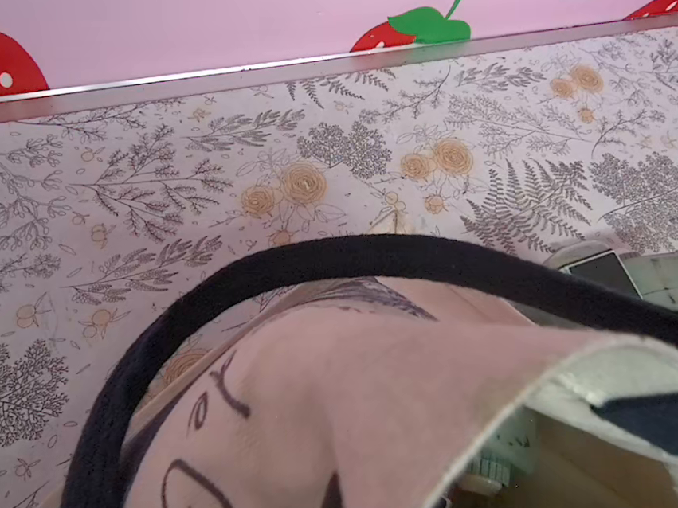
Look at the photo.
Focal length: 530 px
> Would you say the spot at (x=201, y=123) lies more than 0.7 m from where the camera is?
no
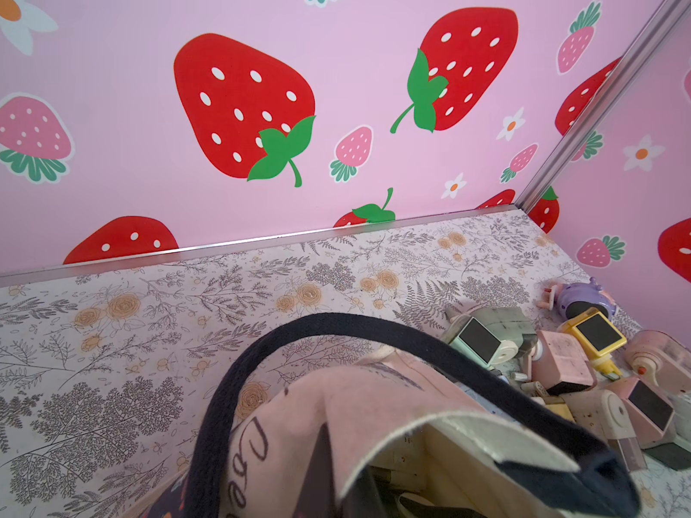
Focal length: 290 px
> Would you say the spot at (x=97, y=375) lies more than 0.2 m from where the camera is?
yes
